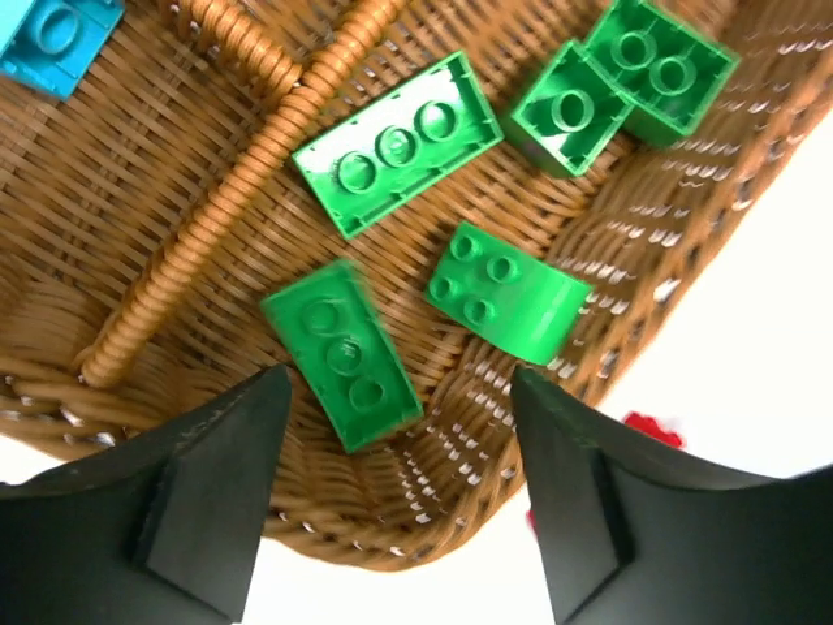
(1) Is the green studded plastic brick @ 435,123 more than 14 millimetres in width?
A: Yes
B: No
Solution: A
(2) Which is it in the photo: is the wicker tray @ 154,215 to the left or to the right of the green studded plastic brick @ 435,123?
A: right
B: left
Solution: B
